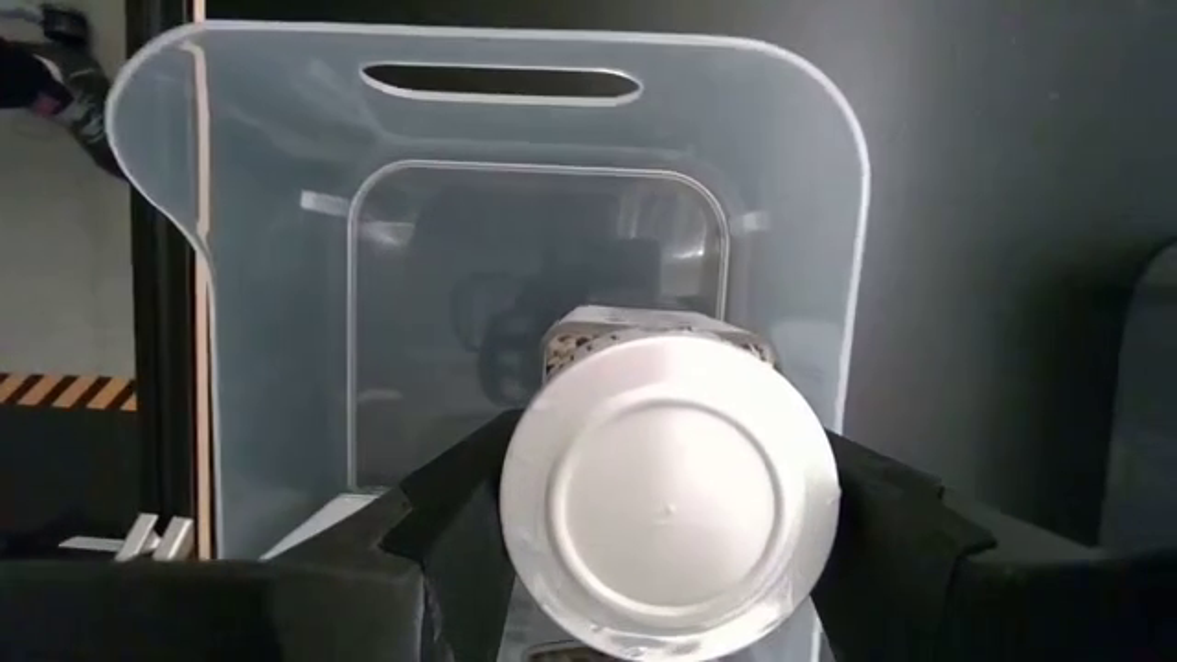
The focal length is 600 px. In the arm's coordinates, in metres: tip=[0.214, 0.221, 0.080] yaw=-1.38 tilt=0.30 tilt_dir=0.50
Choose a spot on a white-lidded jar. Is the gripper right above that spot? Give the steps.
White-lidded jar: at (672, 488)
Going straight down, the gripper lands at: (645, 436)
Error right in the picture: about 0.005 m
Error up in the picture: about -0.002 m
Picture right, in the arm's axes = (cos(yaw), sin(yaw)) = (cos(-1.38), sin(-1.38)) = (0.190, -0.982)
Picture up, in the arm's axes = (-sin(yaw), cos(yaw)) = (0.982, 0.190)
Move = error right * picture right + error up * picture up = 0.005 * (0.190, -0.982) + (-0.002) * (0.982, 0.190) = (-0.001, -0.005) m
Target = tip + move = (0.214, 0.221) + (-0.001, -0.005) = (0.213, 0.216) m
Distance to move = sqrt((-0.001)^2 + (-0.005)^2) = 0.005 m
Lined up (within 0.02 m)? 0.005 < 0.02, so yes
